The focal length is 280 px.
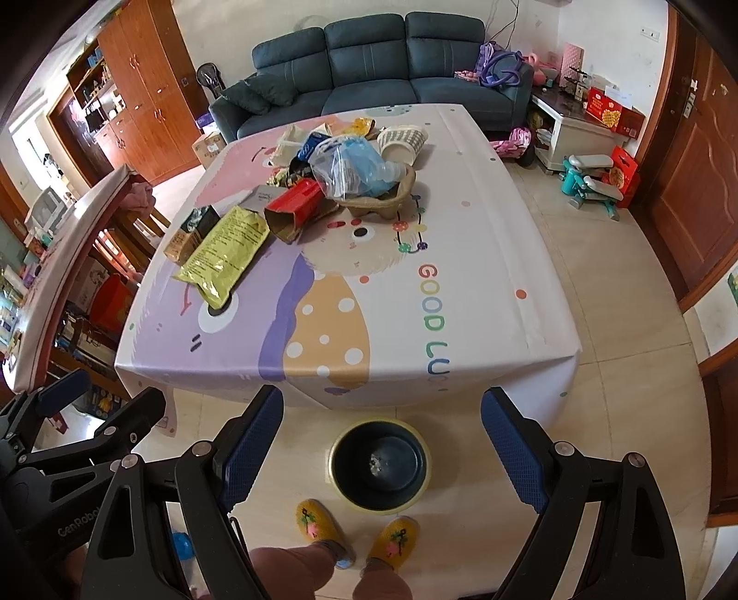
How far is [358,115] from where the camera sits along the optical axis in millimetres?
569

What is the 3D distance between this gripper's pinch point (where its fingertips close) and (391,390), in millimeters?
177

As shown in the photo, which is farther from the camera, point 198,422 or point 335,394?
point 198,422

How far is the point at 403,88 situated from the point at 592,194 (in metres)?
1.385

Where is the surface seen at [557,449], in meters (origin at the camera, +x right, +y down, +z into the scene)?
(0.056, 0.044, 0.070)

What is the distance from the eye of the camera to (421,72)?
159.5cm

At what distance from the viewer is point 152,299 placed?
0.349m

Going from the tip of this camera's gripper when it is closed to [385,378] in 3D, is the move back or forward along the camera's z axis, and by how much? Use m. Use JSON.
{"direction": "forward", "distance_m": 0.141}

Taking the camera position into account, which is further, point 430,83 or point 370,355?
point 430,83

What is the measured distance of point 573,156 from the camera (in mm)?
1200

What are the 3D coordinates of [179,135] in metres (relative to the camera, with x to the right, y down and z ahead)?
(-1.959, -1.727, 1.795)

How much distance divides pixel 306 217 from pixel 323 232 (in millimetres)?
37

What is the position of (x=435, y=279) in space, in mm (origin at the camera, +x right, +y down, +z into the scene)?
(60, -37, 308)

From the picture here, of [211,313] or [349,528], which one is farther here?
[349,528]

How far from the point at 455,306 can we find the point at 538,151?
1.858 meters

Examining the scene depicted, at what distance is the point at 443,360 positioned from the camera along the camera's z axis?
0.860 feet

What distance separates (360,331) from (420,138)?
0.333 meters

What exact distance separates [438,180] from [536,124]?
177.5 centimetres

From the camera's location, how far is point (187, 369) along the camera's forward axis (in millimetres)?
284

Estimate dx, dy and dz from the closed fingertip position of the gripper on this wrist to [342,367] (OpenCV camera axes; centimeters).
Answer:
(-3.9, 1.6, 14.0)

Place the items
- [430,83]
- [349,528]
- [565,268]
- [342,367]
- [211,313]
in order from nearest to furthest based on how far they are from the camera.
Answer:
[342,367] → [211,313] → [349,528] → [565,268] → [430,83]

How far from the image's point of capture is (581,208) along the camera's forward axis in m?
1.281

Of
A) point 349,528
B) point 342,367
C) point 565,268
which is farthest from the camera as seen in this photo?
point 565,268

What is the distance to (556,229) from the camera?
120.4cm

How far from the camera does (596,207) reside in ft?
4.226

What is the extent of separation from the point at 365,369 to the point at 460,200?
0.887 ft

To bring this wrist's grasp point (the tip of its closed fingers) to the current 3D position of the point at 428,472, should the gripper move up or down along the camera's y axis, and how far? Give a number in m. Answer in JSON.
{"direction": "down", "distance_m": 0.348}
